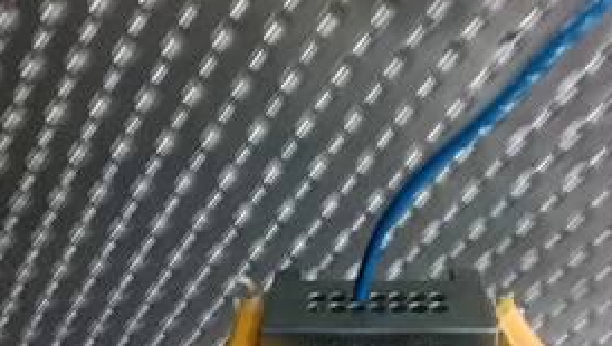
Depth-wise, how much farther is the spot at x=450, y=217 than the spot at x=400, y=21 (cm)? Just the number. 4.0
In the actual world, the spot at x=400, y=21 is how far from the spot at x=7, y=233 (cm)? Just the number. 21.1
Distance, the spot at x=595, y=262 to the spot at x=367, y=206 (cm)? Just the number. 10.2
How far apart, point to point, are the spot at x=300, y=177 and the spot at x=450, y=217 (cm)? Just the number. 6.6
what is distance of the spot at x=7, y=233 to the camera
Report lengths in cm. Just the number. 33.0
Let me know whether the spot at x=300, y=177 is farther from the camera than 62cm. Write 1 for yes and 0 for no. 0
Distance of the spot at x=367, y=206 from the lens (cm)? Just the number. 28.6
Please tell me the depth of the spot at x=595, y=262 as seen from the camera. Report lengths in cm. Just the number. 28.1
